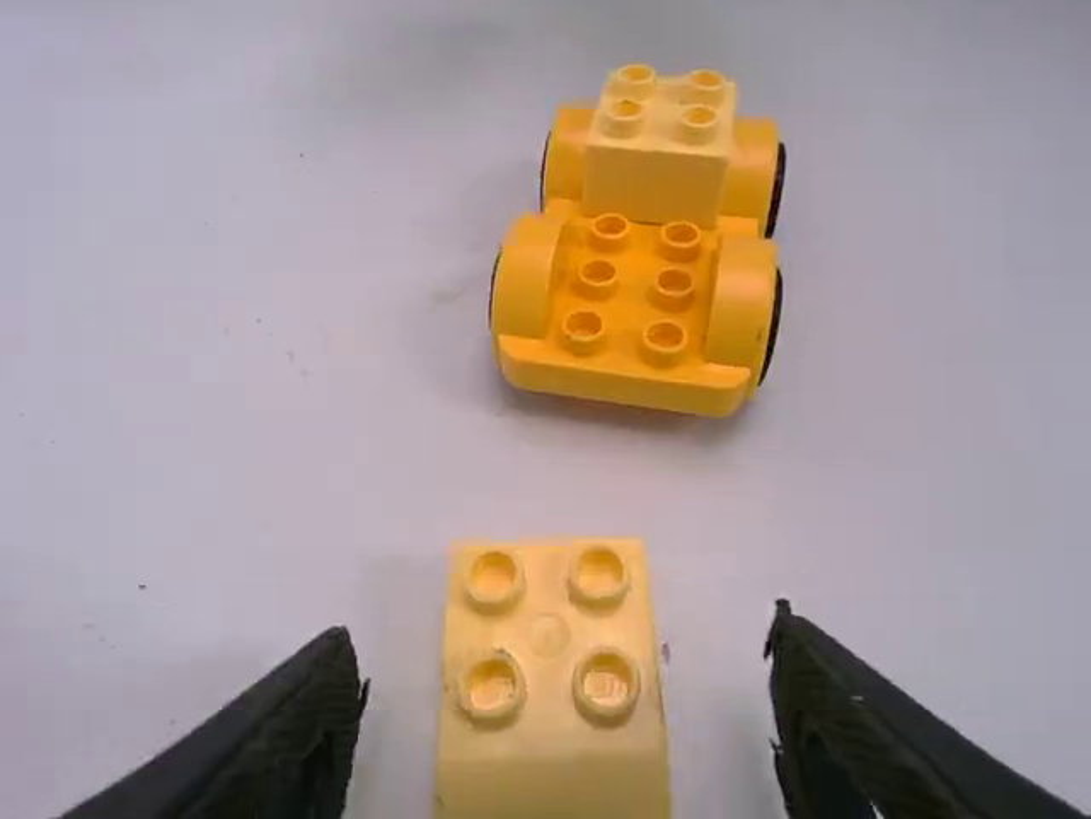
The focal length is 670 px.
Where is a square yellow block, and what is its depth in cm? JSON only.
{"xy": [553, 751], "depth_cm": 9.0}
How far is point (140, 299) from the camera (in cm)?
17.6
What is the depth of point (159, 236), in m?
0.192
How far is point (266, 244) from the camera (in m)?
0.189
